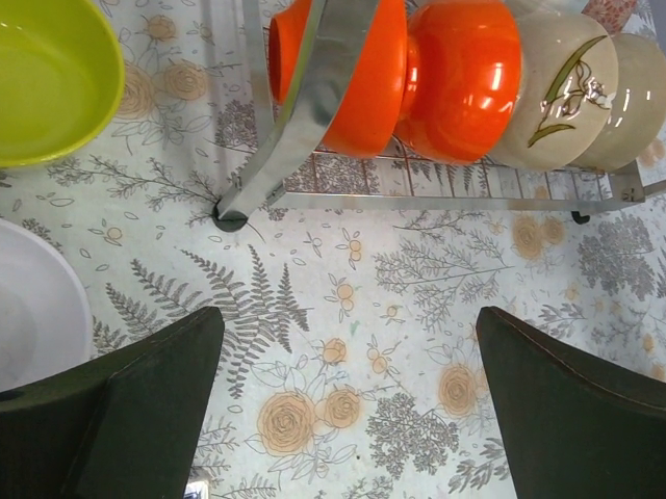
forward distance from the jaw tips along the gripper's pointing direction to the yellow-green bowl seen at (18, 57) - 0.160 m
fingertips to the orange bowl seen at (465, 51) along approach axis - 0.171 m
the beige bowl seen at (640, 106) distance along gripper axis - 0.214 m
